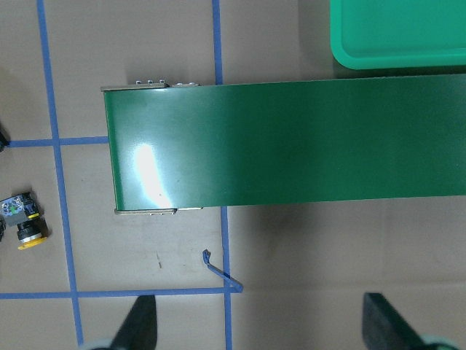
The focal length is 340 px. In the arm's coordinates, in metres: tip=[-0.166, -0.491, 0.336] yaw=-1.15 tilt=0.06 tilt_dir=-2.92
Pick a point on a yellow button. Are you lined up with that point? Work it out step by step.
Yellow button: pixel (25, 219)
Where the gripper would land: (247, 188)
Error right in the picture ≈ -0.314 m
Error up in the picture ≈ -0.051 m
Picture right, in the arm's axes = (cos(yaw), sin(yaw)) = (cos(-1.15), sin(-1.15)) = (0.408, -0.913)
Picture up, in the arm's axes = (-sin(yaw), cos(yaw)) = (0.913, 0.408)
Move = error right × picture right + error up × picture up = -0.314 × (0.408, -0.913) + (-0.051) × (0.913, 0.408) = (-0.175, 0.266) m
Goal = tip + move = (-0.166, -0.491) + (-0.175, 0.266) = (-0.341, -0.225) m
Distance to move = √((-0.175)² + 0.266²) = 0.318 m
Lined up (within 0.02 m)? 0.318 ≥ 0.02, so no
